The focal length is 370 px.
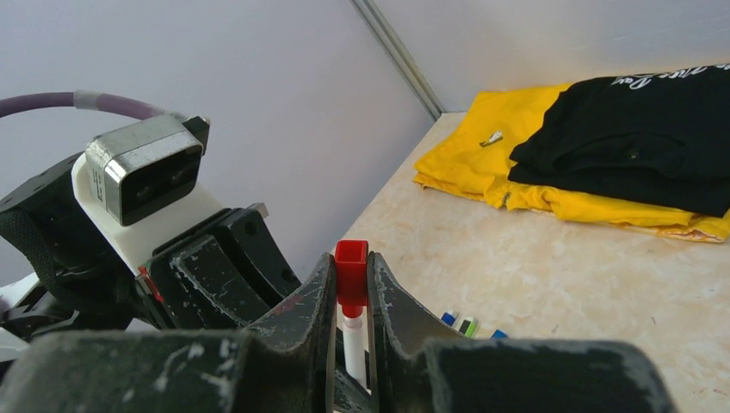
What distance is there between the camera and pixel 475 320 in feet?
1.582

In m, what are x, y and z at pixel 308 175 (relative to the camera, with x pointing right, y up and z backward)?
(-0.125, 0.075, -0.825)

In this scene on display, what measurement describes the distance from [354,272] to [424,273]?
1.598 feet

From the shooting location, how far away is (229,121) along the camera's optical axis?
0.726 m

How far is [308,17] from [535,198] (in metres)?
0.582

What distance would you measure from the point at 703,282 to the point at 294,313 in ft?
1.433

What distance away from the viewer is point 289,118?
0.785 metres

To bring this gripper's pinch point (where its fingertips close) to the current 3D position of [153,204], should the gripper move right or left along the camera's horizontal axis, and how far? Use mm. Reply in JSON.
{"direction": "left", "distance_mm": 101}

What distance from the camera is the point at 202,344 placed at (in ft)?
0.110

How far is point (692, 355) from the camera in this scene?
0.323m

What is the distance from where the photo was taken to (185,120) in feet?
0.586

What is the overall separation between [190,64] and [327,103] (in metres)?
0.279

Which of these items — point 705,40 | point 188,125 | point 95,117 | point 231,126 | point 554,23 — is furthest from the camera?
point 231,126

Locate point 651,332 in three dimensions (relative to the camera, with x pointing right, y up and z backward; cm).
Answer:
(27.5, -11.9, -35.3)

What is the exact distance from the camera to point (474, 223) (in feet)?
1.972

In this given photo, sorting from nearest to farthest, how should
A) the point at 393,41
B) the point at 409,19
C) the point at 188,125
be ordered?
the point at 188,125 → the point at 409,19 → the point at 393,41

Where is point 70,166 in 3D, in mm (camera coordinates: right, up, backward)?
(-167, 24, -208)

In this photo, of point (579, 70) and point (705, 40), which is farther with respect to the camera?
point (579, 70)

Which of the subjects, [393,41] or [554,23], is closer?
[554,23]

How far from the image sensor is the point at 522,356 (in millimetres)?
33

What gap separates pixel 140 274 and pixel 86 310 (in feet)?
0.297

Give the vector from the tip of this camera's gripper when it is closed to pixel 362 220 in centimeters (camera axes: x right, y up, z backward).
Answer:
(-0.1, -0.5, -67.6)

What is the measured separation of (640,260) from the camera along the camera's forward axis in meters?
0.402

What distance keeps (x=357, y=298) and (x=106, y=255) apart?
0.176 meters

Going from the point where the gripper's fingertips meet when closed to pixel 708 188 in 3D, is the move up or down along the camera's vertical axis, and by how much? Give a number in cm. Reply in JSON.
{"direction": "up", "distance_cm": 4.1}

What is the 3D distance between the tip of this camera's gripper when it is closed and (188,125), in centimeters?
10.4

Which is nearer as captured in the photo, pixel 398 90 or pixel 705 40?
pixel 705 40
